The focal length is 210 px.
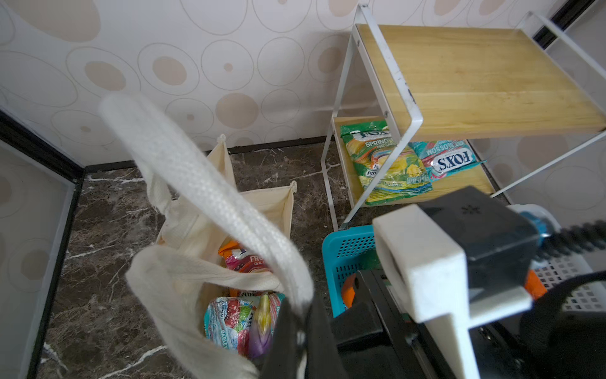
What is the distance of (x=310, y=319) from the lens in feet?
0.260

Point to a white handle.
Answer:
[210,190]

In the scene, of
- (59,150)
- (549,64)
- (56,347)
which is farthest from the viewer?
(59,150)

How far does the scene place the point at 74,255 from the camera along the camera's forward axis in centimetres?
44.8

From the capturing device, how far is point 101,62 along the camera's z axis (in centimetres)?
37.7

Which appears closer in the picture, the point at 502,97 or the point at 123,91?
the point at 502,97

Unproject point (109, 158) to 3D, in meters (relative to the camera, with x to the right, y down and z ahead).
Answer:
(-0.505, -0.077, 0.558)

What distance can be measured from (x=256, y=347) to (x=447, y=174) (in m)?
0.423

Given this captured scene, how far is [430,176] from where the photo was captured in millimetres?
402

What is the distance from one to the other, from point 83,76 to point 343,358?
577mm

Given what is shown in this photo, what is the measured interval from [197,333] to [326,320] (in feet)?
0.221

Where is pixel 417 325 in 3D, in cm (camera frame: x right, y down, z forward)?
(6.8, 7.3, 12.3)

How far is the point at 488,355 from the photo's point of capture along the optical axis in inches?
4.78

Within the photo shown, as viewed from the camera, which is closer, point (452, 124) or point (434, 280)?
point (434, 280)

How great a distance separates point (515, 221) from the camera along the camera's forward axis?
0.070m

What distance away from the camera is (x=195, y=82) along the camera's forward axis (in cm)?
44.8

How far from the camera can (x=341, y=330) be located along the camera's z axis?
12.1cm

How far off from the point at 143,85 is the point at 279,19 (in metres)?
0.297
